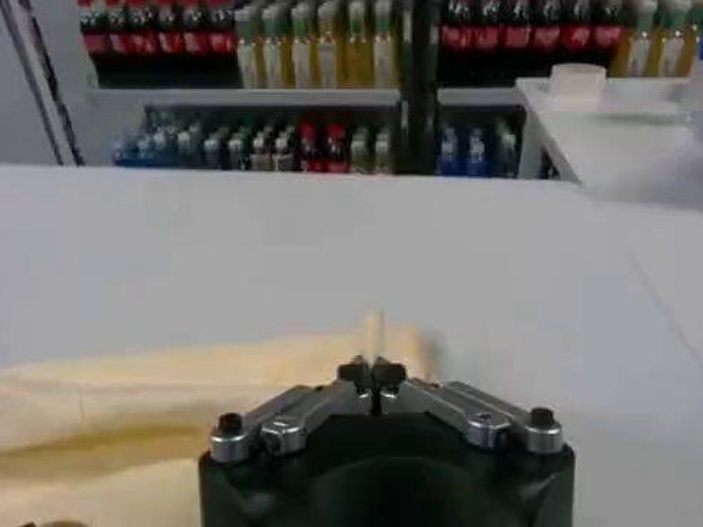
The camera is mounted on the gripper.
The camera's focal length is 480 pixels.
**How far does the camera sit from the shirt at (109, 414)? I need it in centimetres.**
27.4

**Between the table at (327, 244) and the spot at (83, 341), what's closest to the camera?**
spot at (83, 341)

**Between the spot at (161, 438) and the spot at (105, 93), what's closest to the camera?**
spot at (161, 438)

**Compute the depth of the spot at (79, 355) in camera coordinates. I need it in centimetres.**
33.0

